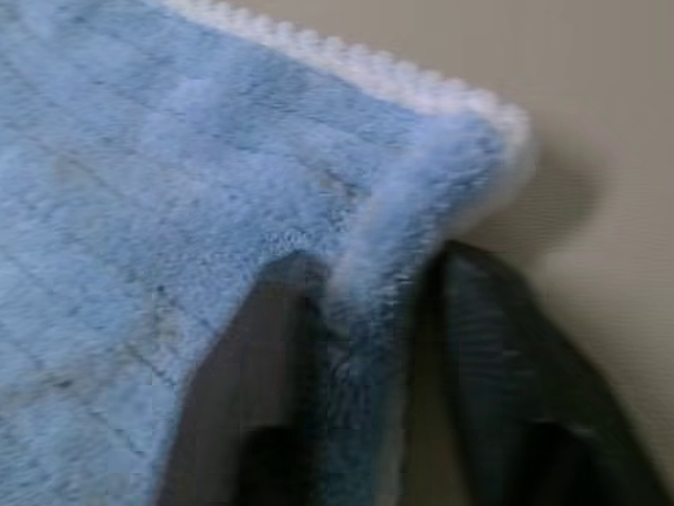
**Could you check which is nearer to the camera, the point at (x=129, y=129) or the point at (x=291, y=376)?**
The point at (x=291, y=376)

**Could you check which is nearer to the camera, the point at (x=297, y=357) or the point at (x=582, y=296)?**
The point at (x=297, y=357)

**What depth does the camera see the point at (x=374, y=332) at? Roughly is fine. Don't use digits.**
Eight centimetres

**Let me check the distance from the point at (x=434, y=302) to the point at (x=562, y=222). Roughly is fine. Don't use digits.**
Three centimetres

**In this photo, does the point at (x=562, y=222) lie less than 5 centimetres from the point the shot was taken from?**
No

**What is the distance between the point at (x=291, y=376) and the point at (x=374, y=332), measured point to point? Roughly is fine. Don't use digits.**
Two centimetres

